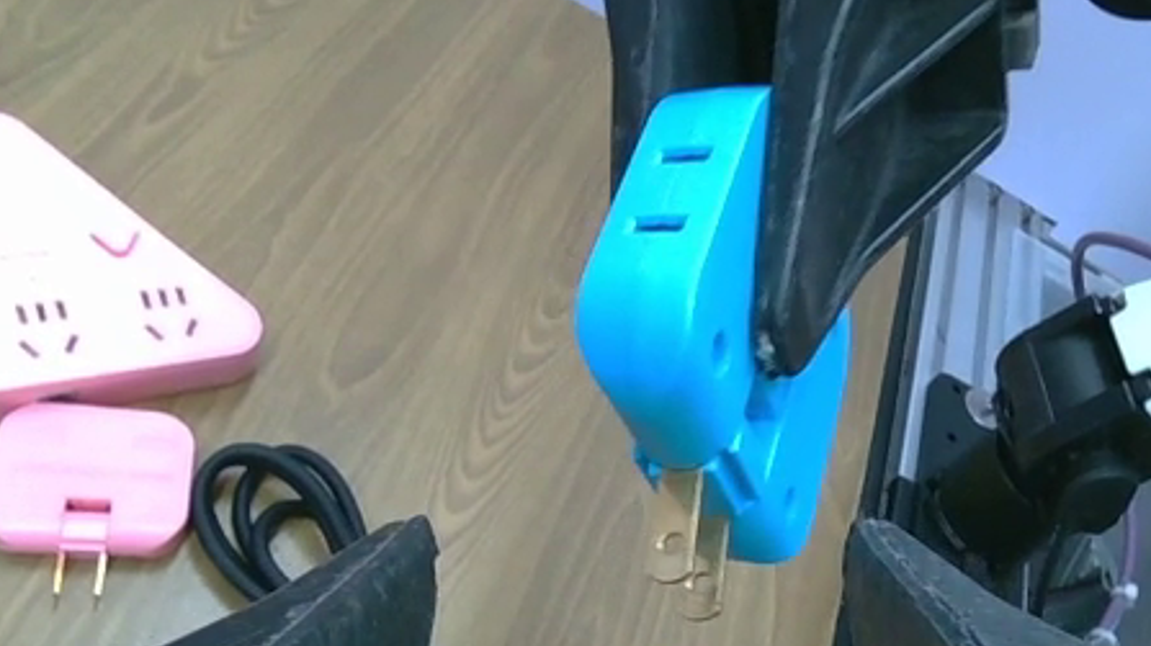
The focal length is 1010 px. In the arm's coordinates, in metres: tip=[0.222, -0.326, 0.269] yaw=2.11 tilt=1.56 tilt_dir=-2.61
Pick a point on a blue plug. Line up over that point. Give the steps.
Blue plug: pixel (663, 310)
Where the gripper would land: (639, 535)
Offset right in the image: about -0.012 m (as if seen from straight overhead; perspective puts the point's pixel right of the landing spot)
Offset up in the image: about 0.008 m
Image right, in the arm's axes = (cos(yaw), sin(yaw)) = (cos(2.11), sin(2.11)) = (-0.513, 0.858)
Image up, in the arm's axes = (-sin(yaw), cos(yaw)) = (-0.858, -0.513)
Move = offset right * image right + offset up * image up = -0.012 * (-0.513, 0.858) + 0.008 * (-0.858, -0.513) = (-0.001, -0.014) m
Target = tip + move = (0.222, -0.326) + (-0.001, -0.014) = (0.221, -0.340) m
Distance to move = sqrt((-0.001)^2 + (-0.014)^2) = 0.014 m
Lined up before moving (within 0.02 m)? 0.014 < 0.02, so yes
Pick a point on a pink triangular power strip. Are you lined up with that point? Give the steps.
Pink triangular power strip: pixel (11, 284)
Where the gripper would land: (639, 535)
Offset right in the image: about -0.169 m
Offset up in the image: about 0.187 m
Image right, in the arm's axes = (cos(yaw), sin(yaw)) = (cos(2.11), sin(2.11)) = (-0.513, 0.858)
Image up, in the arm's axes = (-sin(yaw), cos(yaw)) = (-0.858, -0.513)
Move = offset right * image right + offset up * image up = -0.169 * (-0.513, 0.858) + 0.187 * (-0.858, -0.513) = (-0.074, -0.241) m
Target = tip + move = (0.222, -0.326) + (-0.074, -0.241) = (0.148, -0.567) m
Distance to move = sqrt((-0.074)^2 + (-0.241)^2) = 0.252 m
Lined up (within 0.02 m)? 0.252 >= 0.02, so no
